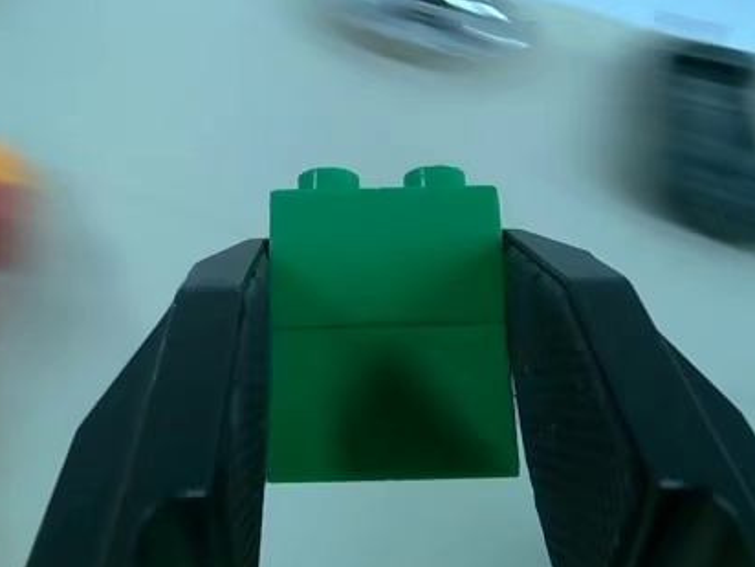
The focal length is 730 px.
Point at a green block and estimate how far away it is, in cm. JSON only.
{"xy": [371, 404], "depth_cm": 9.4}
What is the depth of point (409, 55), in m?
0.465
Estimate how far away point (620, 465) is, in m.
0.060
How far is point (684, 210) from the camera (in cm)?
38.1
